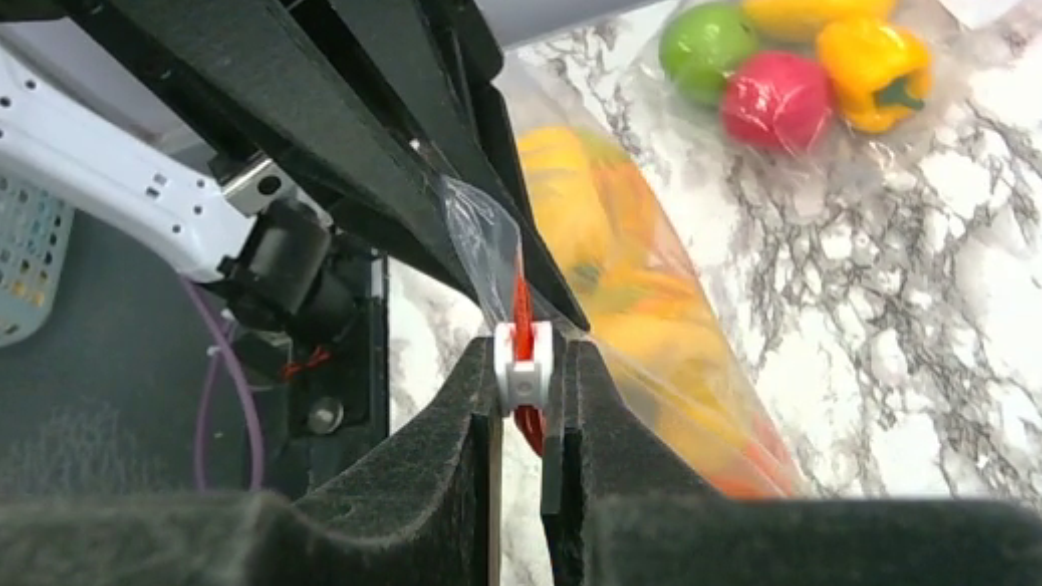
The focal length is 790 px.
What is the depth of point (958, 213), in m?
0.555
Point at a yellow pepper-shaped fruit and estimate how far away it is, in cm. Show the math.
Pixel: (876, 61)
Endpoints: (858, 18), (901, 120)
Size in pixels = √((901 − 858)² + (120 − 18)²) = 111 px
Actual size ≈ 8.1 cm
Distance from the camera = focal length × actual size / size in pixels = 790 × 8.1 / 111 = 57.6 cm
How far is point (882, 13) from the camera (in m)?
0.595
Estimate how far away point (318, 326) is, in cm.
62.0
